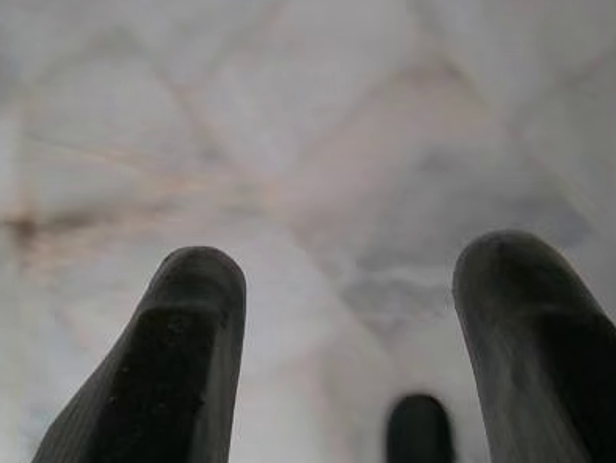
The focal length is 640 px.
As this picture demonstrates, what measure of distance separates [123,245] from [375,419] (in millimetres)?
317

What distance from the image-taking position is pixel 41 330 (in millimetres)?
663

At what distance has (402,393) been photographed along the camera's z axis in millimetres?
640

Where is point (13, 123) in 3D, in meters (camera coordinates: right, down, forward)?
(-0.350, -0.128, 0.759)

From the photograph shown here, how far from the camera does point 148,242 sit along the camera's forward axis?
2.201 ft

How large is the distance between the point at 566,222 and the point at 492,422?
61.7 cm

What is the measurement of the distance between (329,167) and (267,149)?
7.0 centimetres

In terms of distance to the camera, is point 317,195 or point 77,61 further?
point 77,61

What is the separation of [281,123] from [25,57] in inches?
13.81

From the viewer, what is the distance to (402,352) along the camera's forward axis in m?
0.647

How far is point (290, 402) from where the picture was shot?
2.116 ft

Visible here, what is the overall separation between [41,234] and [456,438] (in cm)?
48.5

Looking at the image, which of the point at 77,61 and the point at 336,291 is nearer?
the point at 336,291

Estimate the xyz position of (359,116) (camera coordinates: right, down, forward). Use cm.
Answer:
(5.5, -12.1, 68.3)

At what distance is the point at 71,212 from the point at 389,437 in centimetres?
40.9

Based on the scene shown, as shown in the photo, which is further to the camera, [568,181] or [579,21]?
[579,21]

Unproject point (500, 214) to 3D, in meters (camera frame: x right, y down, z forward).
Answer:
(0.200, -0.017, 0.660)

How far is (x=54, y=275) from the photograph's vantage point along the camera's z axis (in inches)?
26.51

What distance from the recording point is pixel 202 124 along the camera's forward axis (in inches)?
27.53

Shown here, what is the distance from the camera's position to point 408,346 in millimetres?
647

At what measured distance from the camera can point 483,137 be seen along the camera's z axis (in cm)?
67.8
